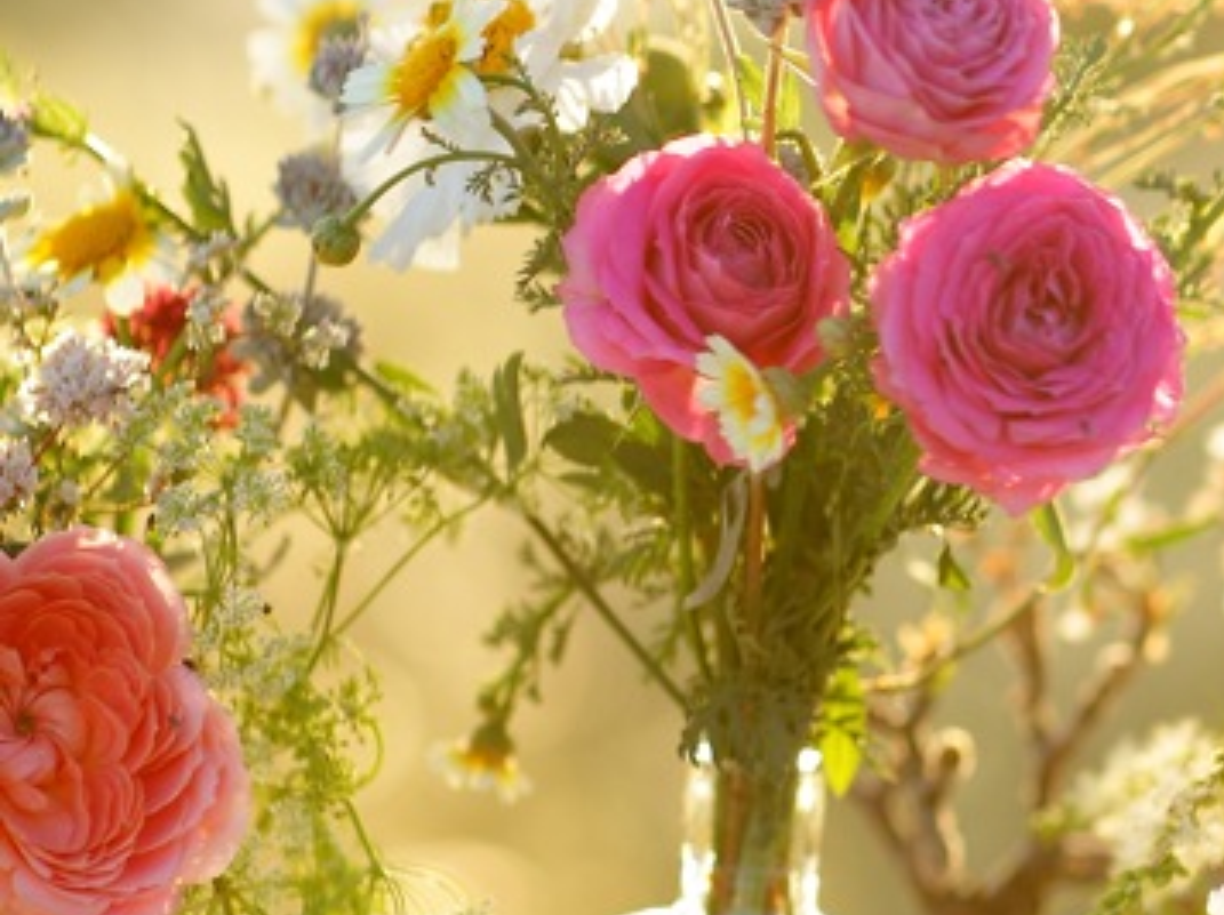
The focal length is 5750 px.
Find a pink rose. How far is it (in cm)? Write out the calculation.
Position in the image: (1026, 334)
Edges: (1023, 512), (1030, 162)
Apparent size = sqrt((1030 - 1023)^2 + (512 - 162)^2) = 350 px
True size ≈ 4.9 cm
Depth = focal length * true size / apparent size = 5750 * 4.9 / 350 = 80.5 cm
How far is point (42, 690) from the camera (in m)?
0.81
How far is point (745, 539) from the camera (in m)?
0.85
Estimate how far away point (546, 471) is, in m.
0.87
